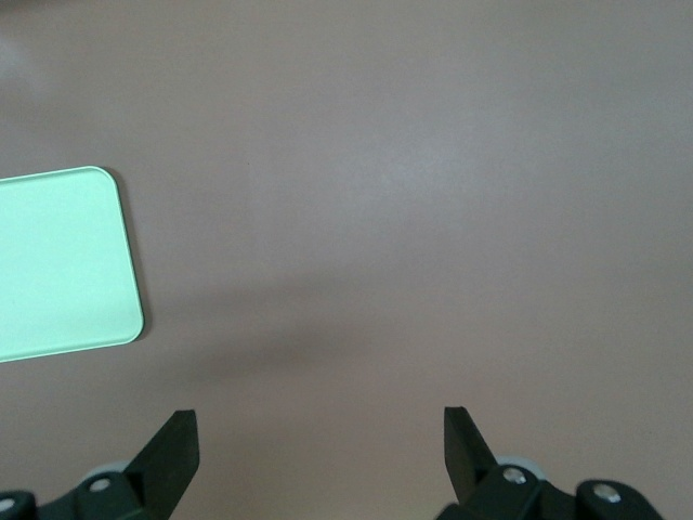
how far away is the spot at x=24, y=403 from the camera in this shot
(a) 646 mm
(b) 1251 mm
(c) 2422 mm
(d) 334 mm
a
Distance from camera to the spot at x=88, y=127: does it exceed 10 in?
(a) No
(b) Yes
b
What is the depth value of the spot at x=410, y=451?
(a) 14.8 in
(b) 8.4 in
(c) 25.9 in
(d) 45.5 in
c
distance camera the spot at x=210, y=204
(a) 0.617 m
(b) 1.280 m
a
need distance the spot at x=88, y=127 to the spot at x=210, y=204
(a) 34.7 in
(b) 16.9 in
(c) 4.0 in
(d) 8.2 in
d
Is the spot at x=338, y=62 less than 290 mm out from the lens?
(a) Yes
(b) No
b
